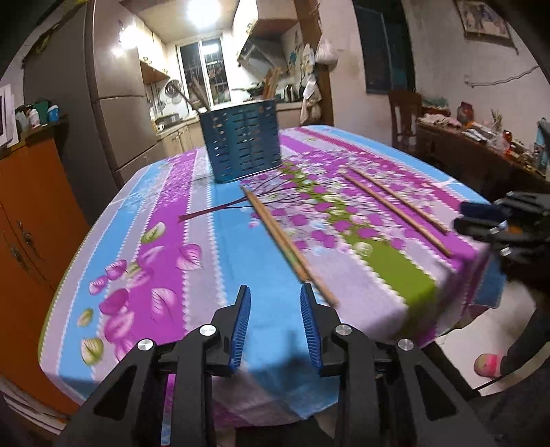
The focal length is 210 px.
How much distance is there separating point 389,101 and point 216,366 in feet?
7.206

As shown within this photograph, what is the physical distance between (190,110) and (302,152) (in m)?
3.363

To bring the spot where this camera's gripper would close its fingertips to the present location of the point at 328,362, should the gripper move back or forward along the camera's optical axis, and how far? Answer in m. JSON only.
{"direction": "back", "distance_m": 0.069}

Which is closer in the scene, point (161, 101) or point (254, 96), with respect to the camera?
point (254, 96)

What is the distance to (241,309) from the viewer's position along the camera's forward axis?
0.099 metres

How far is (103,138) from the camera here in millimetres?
621

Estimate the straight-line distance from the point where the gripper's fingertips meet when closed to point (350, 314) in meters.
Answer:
0.069

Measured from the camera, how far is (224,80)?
288.6cm

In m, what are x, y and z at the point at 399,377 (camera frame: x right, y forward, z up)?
(0.041, 0.049, -0.047)

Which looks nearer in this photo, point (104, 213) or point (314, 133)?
point (104, 213)

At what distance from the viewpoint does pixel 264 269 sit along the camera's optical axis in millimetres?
203

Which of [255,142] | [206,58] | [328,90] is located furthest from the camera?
[206,58]

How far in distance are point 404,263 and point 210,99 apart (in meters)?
3.855

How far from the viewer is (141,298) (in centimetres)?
18.6

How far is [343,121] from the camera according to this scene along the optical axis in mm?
1486

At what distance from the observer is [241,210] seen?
0.975 ft

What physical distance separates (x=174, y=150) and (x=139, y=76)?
98.8 cm

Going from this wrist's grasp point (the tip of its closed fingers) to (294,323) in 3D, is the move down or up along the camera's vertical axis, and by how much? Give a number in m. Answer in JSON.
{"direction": "down", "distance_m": 0.034}

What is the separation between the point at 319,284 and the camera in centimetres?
17.4

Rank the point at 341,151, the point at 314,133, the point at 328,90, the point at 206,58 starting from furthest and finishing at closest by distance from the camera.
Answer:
the point at 206,58
the point at 328,90
the point at 314,133
the point at 341,151

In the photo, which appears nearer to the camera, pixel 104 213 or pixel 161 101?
pixel 104 213

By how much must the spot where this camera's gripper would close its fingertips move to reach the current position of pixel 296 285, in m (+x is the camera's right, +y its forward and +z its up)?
(0.020, 0.051, -0.010)

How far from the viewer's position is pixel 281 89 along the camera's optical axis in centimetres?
199.5

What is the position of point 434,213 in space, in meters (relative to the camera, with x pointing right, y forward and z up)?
(0.225, 0.235, 0.029)

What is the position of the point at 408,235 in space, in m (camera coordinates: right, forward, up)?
(0.156, 0.210, -0.001)

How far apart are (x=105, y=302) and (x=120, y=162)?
2.754ft

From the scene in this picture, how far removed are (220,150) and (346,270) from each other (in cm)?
29.8
